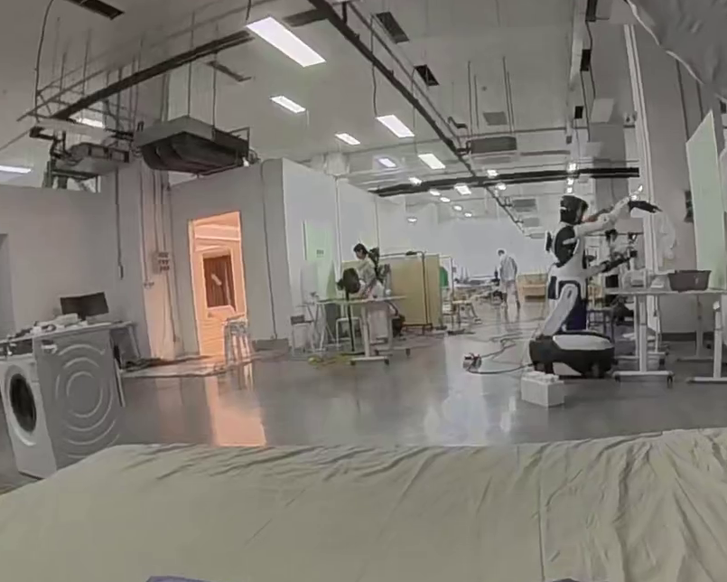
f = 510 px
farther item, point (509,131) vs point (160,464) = point (509,131)
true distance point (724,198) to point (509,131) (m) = 5.40
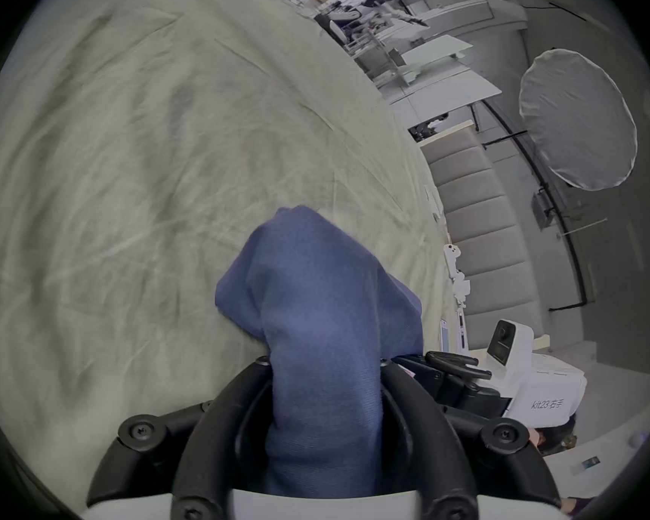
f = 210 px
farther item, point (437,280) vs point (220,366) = point (437,280)
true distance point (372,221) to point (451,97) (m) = 3.14
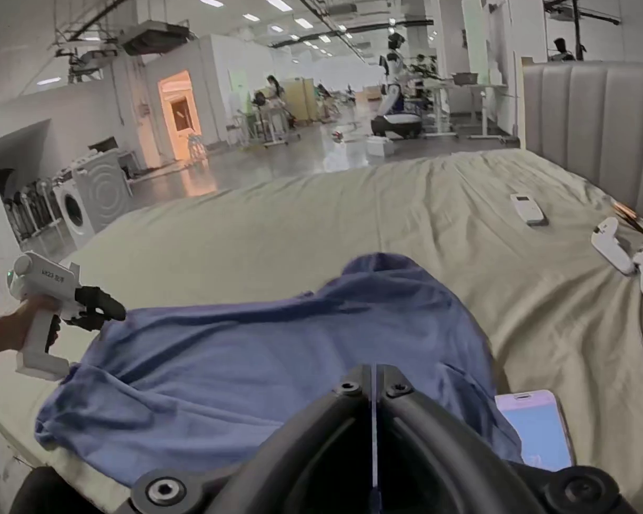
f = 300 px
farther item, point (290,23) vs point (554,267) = point (290,23)
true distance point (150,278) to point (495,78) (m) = 3.93
